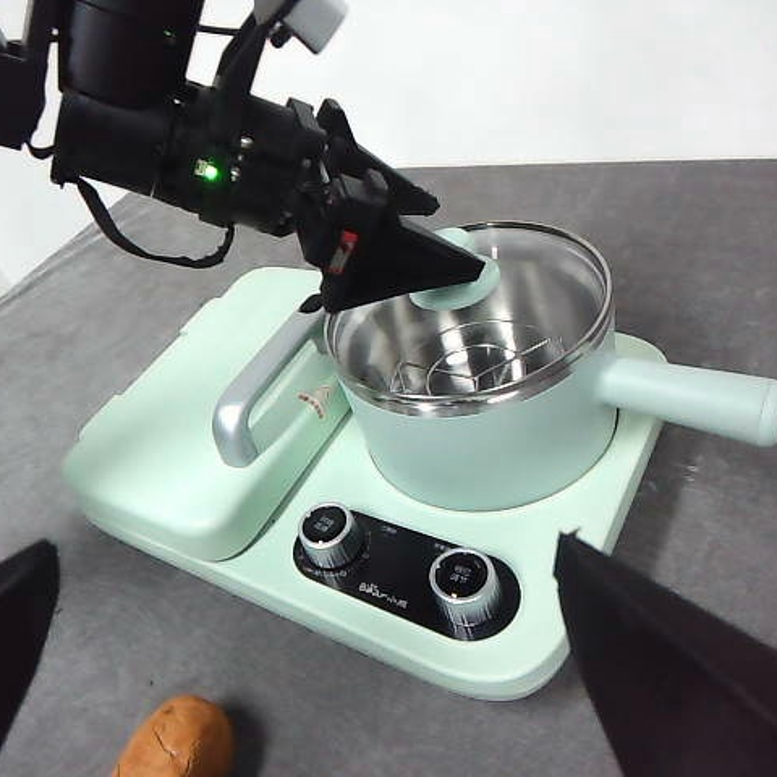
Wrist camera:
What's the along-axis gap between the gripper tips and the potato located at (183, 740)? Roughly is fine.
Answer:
7 inches.
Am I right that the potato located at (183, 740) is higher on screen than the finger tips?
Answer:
No.
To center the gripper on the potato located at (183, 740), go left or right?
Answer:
Left.
